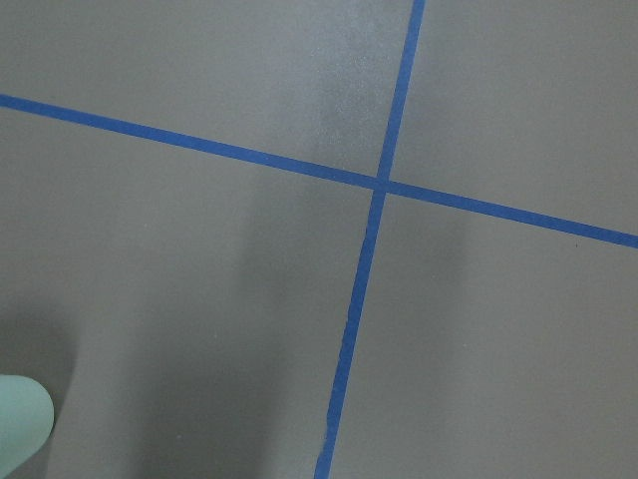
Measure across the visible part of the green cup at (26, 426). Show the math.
Actual size ≈ 5.2 cm
Opposite edges: (26, 378), (26, 459)
Size in the image = 459 - 378 = 81 px
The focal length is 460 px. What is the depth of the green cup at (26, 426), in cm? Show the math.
Depth = focal length · actual size / size in the image = 460 · 5.2 / 81 = 29.5 cm
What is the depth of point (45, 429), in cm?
31.0
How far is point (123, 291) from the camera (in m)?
0.35
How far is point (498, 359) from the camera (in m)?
0.35
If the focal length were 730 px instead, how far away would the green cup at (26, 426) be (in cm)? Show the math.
Depth = focal length · actual size / size in the image = 730 · 5.2 / 81 = 46.9 cm
